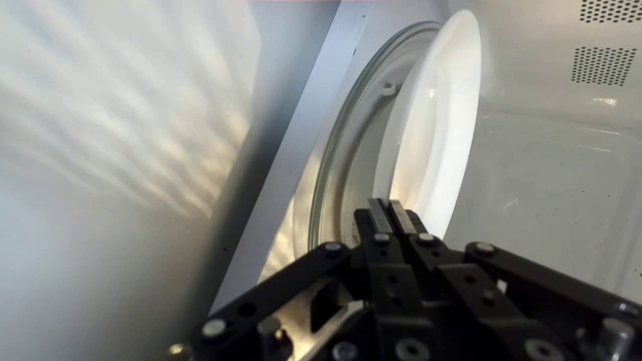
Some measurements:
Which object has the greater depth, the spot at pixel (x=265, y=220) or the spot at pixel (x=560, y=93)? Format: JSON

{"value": "spot at pixel (x=560, y=93)"}

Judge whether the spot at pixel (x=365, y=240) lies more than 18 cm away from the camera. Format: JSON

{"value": false}

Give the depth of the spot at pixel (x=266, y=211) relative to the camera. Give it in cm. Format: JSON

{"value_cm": 22.0}

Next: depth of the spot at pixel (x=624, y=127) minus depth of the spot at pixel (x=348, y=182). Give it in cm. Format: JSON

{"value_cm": 9.4}

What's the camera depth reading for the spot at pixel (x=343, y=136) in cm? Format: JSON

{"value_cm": 22.7}

